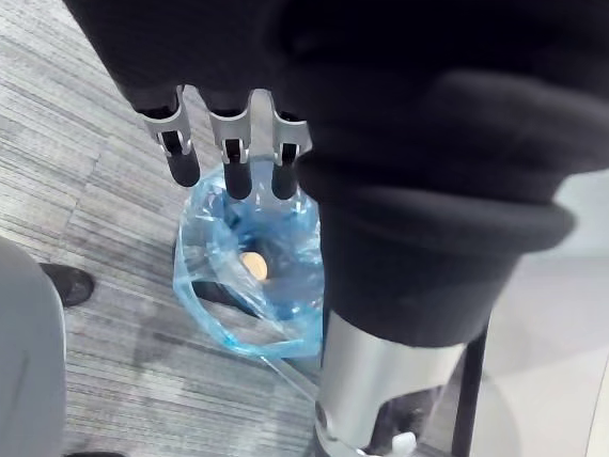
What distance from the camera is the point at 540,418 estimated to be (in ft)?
2.560

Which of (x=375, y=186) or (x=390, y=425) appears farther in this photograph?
(x=390, y=425)

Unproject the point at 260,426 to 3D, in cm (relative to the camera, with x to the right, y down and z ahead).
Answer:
(-8.7, 38.7, 61.7)

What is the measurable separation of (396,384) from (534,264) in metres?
1.097

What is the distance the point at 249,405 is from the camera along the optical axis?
2.002ft

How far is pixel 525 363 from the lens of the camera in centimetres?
86.1

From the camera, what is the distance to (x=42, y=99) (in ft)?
1.617

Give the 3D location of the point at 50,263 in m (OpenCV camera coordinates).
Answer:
(-0.378, 0.052, 0.474)

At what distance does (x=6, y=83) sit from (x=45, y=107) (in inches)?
2.14

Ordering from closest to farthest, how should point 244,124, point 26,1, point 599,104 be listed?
point 599,104 < point 244,124 < point 26,1

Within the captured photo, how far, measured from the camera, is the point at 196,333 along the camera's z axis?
0.574 m

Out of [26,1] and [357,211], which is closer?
[357,211]

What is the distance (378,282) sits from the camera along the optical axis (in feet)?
0.219

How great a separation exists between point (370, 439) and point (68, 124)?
2.011 ft

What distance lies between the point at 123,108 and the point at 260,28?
0.603 m

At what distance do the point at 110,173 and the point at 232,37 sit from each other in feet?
1.847

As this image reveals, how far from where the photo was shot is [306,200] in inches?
17.61

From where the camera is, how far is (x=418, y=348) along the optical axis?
0.071 meters

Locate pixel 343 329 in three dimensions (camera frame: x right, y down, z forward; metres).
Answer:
(0.009, 0.025, 0.078)

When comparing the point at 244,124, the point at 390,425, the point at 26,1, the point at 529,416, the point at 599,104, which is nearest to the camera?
the point at 599,104

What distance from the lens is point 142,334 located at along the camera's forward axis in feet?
1.730

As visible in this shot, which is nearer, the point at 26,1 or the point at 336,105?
the point at 336,105

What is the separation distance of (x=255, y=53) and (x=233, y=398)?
0.651 metres
